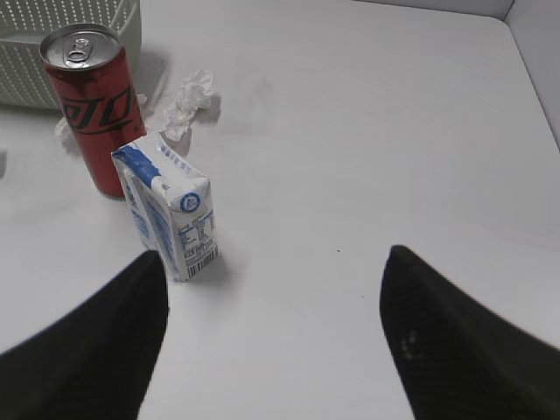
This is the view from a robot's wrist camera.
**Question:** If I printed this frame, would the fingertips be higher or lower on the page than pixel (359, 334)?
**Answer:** higher

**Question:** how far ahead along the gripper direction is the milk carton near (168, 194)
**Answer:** 5.6 inches

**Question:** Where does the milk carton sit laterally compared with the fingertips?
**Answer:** left 2.5 inches

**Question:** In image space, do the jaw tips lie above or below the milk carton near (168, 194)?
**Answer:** below

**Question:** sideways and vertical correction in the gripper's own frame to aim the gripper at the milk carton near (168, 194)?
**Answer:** left 2.5 inches, down 1.4 inches

